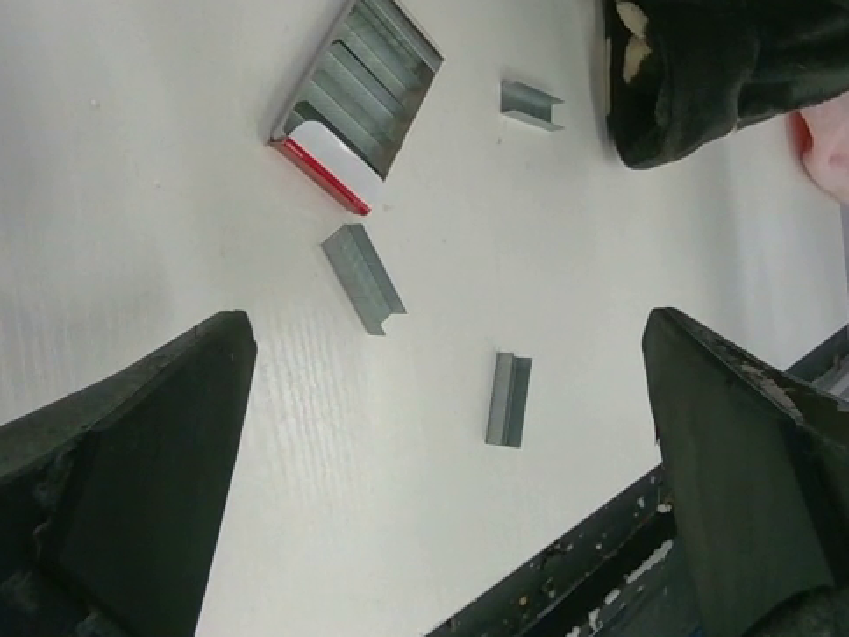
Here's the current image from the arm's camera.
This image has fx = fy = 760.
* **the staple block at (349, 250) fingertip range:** 104 millimeters
